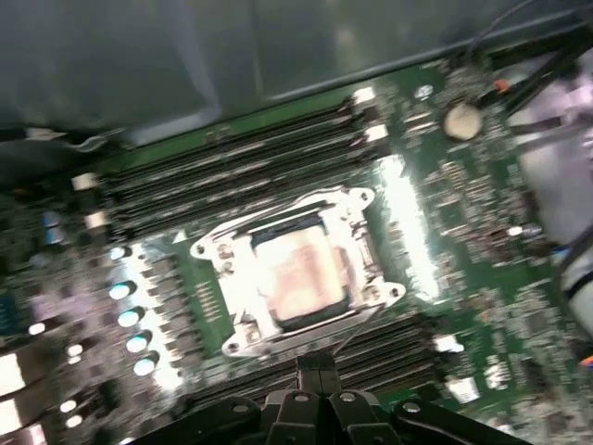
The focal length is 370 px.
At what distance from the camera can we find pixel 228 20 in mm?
117

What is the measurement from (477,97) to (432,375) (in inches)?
6.24

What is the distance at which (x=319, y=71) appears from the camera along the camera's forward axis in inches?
7.17

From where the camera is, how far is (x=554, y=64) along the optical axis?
0.221 meters

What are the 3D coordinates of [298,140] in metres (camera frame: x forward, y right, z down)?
(0.201, 0.002, -0.047)

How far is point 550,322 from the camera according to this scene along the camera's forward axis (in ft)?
0.693

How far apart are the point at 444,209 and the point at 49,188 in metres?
0.217

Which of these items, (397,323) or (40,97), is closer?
(40,97)

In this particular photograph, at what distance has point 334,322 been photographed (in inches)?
7.85

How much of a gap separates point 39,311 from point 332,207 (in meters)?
0.165

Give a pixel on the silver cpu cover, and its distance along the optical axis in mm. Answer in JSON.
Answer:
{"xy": [365, 200], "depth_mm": 205}

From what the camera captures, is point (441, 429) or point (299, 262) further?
point (299, 262)

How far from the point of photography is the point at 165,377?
19.6 centimetres

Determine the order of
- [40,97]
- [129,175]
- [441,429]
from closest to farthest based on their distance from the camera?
[441,429]
[40,97]
[129,175]

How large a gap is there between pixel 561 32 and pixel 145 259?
288 mm

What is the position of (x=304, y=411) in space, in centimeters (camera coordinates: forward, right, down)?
(9.9, 0.3, 5.0)

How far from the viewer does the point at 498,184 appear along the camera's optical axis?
211 mm

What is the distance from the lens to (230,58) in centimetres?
14.2
